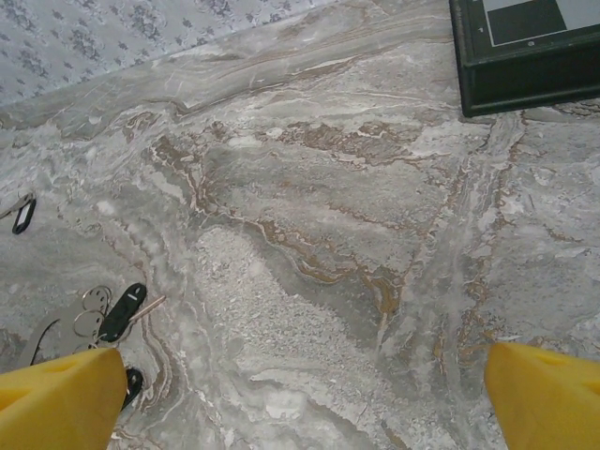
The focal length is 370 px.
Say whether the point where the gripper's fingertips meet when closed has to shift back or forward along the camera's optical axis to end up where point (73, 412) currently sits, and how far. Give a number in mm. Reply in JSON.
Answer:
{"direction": "back", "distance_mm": 18}

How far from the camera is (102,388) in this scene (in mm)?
85

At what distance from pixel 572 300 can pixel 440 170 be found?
0.361 ft

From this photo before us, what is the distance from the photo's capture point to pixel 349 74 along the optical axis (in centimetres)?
34.0

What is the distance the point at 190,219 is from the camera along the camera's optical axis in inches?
12.34

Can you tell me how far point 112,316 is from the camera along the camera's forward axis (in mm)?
283

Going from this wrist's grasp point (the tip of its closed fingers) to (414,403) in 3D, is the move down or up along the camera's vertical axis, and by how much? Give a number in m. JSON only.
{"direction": "down", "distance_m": 0.055}

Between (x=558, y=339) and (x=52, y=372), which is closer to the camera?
(x=52, y=372)

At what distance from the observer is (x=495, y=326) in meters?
0.19

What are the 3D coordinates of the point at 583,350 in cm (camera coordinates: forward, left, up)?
(17.1, -13.3, -5.9)

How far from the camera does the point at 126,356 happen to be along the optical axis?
0.26 m

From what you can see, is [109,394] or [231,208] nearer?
[109,394]

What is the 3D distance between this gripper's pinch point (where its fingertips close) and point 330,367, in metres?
0.12

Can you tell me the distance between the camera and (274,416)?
205mm

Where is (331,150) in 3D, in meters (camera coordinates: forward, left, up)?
(0.297, -0.024, 0.061)

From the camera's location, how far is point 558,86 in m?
0.24

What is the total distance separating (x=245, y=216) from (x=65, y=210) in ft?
0.76

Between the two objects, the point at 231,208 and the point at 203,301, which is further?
the point at 231,208

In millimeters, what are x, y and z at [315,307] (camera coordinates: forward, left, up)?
(231, -9, -51)

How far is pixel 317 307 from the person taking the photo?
0.757 feet

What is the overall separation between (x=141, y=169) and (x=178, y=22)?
0.823ft

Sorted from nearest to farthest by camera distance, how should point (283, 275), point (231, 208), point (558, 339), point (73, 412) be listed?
point (73, 412) → point (558, 339) → point (283, 275) → point (231, 208)

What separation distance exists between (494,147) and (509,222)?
59mm

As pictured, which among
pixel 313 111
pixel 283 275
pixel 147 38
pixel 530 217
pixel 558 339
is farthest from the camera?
pixel 147 38

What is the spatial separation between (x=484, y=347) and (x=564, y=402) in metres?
0.13

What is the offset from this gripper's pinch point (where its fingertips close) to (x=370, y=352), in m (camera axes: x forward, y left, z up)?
(0.112, -0.038, -0.036)

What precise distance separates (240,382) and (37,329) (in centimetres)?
20.8
